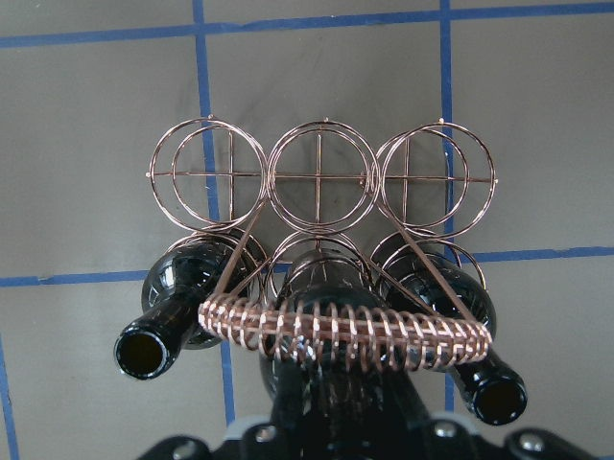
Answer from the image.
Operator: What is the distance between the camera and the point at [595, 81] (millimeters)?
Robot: 430 millimeters.
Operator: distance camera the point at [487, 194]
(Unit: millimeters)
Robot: 447 millimeters.
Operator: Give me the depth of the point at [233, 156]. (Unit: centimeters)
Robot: 44.2 centimeters.
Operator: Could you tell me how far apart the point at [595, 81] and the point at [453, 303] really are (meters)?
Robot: 0.309 meters.
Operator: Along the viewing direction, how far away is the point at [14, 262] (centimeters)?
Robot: 45.7 centimeters.
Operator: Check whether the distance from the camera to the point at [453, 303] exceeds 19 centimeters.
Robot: Yes.
